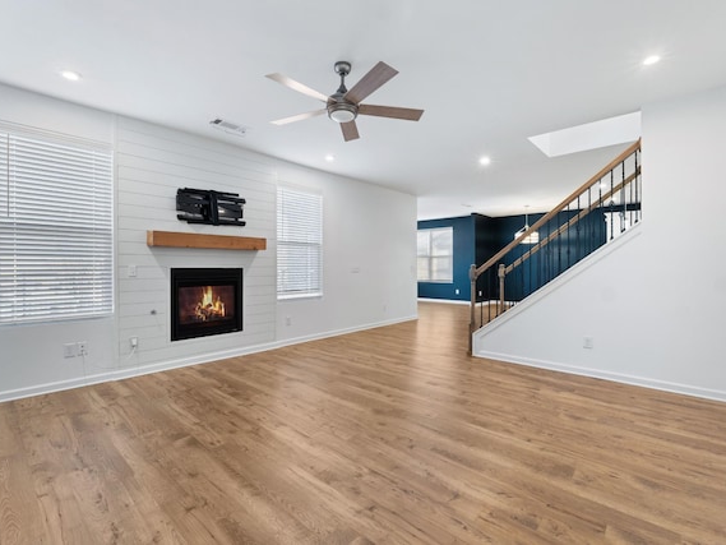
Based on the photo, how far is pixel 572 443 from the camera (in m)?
2.37

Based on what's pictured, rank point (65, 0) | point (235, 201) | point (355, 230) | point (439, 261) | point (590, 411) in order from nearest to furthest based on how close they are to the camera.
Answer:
1. point (65, 0)
2. point (590, 411)
3. point (235, 201)
4. point (355, 230)
5. point (439, 261)

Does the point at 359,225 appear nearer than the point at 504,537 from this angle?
No

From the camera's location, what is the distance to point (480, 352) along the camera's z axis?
4.62 m

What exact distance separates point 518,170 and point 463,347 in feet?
9.89

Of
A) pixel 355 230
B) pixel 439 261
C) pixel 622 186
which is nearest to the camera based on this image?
pixel 622 186

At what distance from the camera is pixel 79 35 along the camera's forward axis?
2.49 m

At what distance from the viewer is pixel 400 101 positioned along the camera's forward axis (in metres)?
3.35

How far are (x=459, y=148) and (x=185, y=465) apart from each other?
14.7 feet

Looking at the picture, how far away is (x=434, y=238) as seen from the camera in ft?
38.2

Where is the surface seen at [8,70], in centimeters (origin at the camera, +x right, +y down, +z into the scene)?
(-293, -167, 299)

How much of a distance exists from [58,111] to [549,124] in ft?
16.6

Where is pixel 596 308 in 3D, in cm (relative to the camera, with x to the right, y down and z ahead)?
(248, 38, 373)

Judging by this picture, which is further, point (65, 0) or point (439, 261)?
point (439, 261)

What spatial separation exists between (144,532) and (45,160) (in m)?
3.57

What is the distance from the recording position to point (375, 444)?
237cm

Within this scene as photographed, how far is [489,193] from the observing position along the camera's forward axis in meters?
7.48

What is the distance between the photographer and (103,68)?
9.55 ft

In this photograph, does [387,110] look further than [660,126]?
No

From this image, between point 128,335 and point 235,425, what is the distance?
206 cm

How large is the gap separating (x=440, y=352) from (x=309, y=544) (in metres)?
3.58

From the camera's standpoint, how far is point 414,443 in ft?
7.82

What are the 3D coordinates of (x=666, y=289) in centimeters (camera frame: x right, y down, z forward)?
(290, 16, 333)
